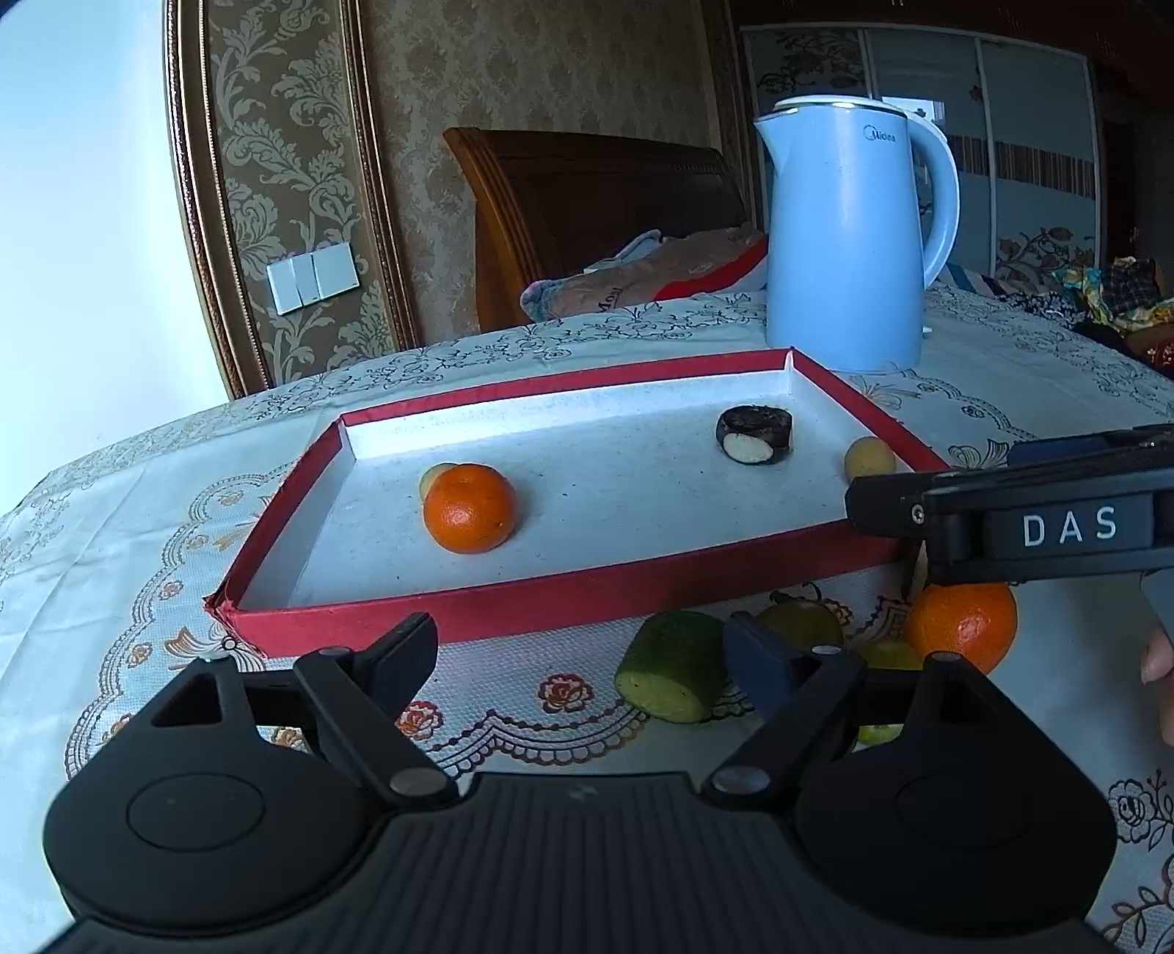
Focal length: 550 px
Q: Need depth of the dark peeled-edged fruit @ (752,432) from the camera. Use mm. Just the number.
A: 278
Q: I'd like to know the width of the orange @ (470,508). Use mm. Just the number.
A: 42
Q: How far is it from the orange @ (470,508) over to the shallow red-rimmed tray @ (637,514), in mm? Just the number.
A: 81
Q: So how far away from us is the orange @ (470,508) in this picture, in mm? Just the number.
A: 238
